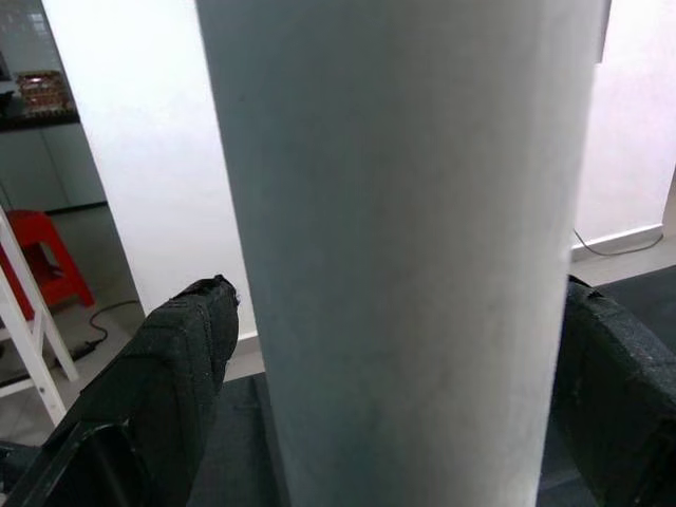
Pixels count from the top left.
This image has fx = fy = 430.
[INFO] the surface at x=157, y=314 depth (from camera): 81 millimeters.
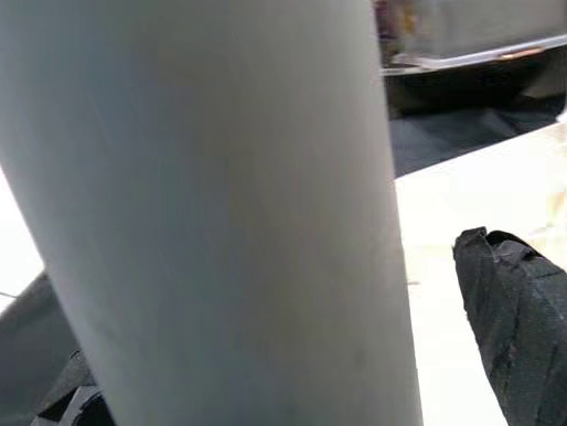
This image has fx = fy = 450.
[INFO] the surface at x=210, y=55 depth (from camera): 46 millimeters.
